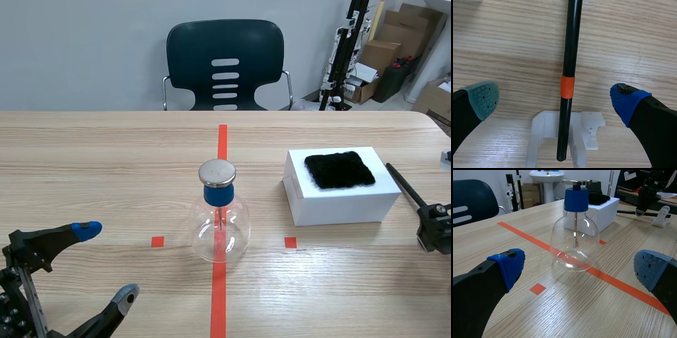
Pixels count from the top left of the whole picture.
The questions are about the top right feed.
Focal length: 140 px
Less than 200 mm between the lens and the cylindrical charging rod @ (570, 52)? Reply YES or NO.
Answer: YES.
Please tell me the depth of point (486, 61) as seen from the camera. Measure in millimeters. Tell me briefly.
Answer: Around 140 mm.
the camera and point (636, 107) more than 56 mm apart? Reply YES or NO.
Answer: YES.
